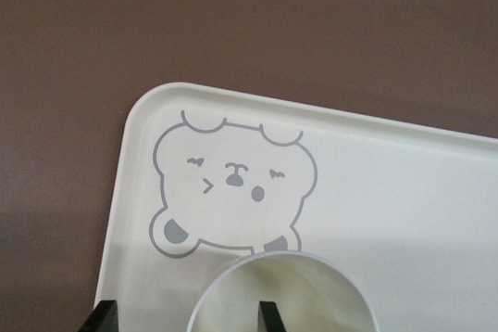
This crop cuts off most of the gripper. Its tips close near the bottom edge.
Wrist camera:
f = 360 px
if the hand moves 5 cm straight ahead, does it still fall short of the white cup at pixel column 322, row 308 No
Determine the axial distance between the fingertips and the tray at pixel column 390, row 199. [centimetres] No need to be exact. 7 cm
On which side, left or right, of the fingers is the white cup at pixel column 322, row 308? Right
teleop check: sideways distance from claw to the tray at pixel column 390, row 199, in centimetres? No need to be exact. Right by 13 cm
